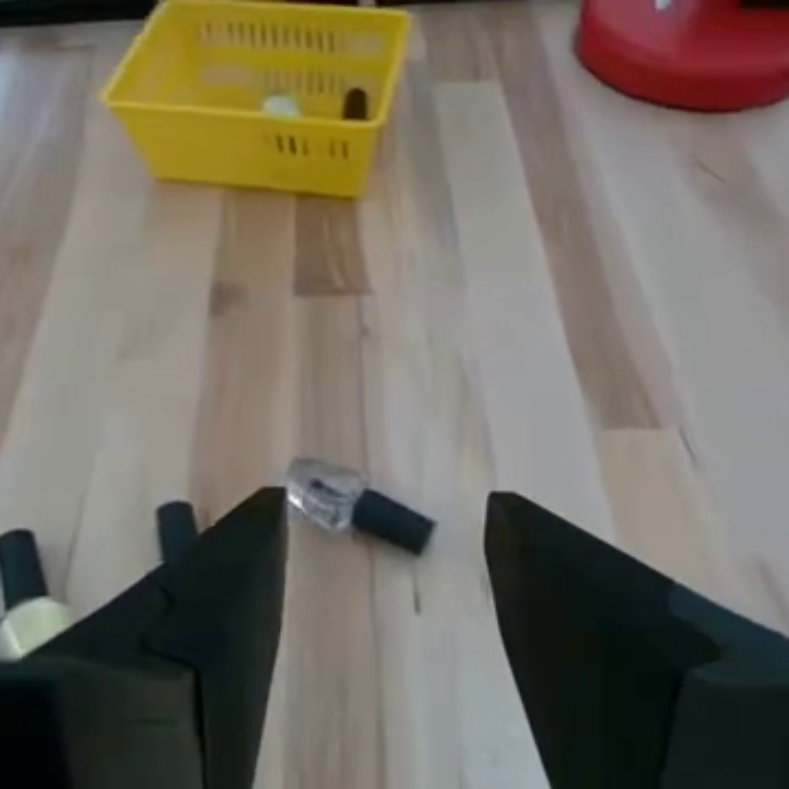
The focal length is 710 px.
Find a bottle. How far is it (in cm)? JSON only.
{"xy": [332, 496], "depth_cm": 28.8}
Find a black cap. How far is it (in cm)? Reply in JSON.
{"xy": [386, 518], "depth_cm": 27.8}
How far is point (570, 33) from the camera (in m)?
0.494
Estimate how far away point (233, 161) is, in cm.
39.2
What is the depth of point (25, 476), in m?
0.310
